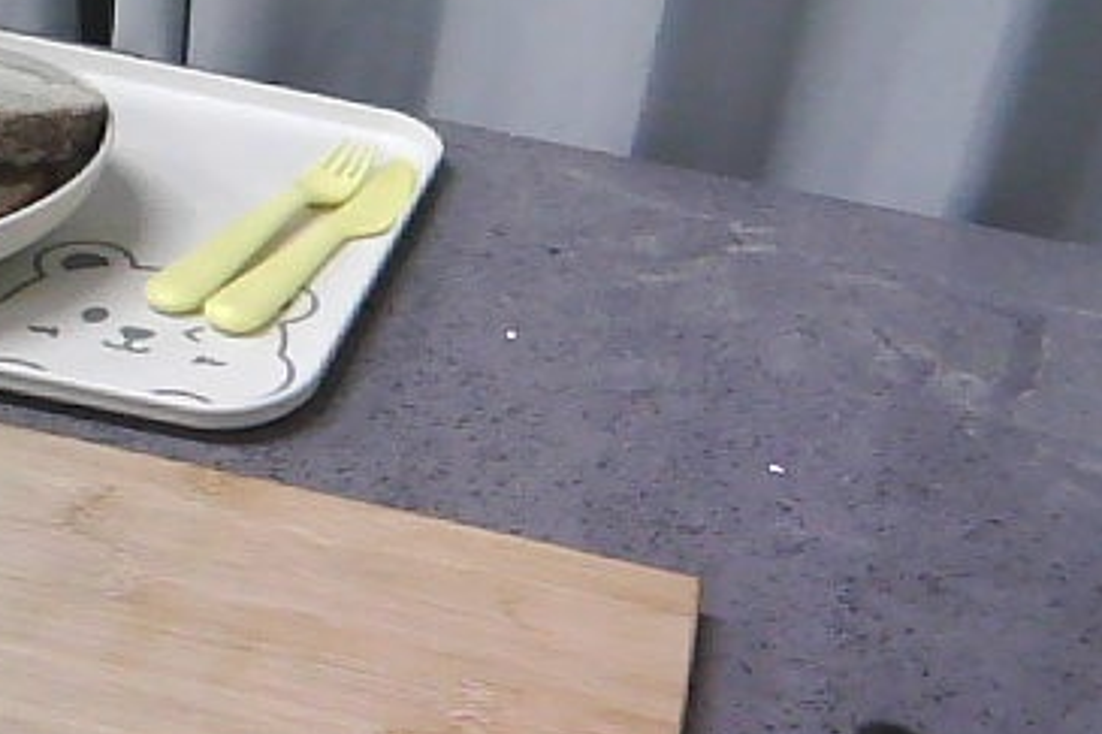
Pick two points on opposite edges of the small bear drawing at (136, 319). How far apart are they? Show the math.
Physical span ~ 10.2 cm
Endpoints: (7, 291), (284, 353)
Apparent span = sqrt((284 - 7)**2 + (353 - 291)**2) = 284 px
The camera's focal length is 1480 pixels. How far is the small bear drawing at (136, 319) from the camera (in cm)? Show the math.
Depth = focal length * physical span / apparent span = 1480 * 10.2 / 284 = 53.2 cm
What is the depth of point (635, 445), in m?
0.518
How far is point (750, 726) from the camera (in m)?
0.410
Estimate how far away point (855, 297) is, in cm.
63.8
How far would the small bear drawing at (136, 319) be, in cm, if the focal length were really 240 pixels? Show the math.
Depth = focal length * physical span / apparent span = 240 * 10.2 / 284 = 8.6 cm
